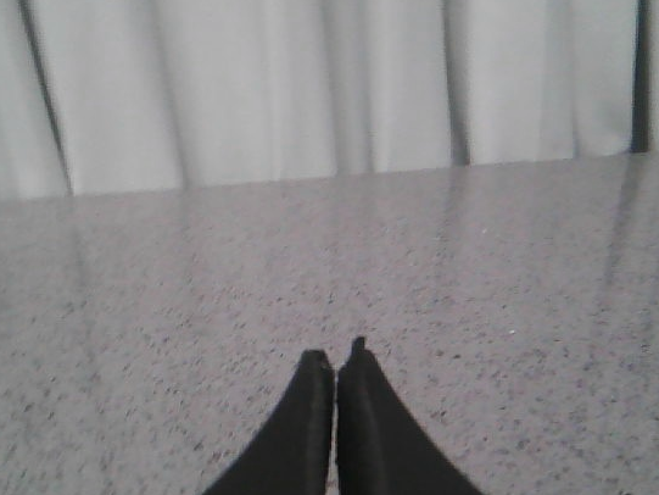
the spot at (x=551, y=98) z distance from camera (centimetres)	66.5
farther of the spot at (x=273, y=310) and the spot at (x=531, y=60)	spot at (x=531, y=60)
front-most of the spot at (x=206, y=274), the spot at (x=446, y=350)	spot at (x=446, y=350)
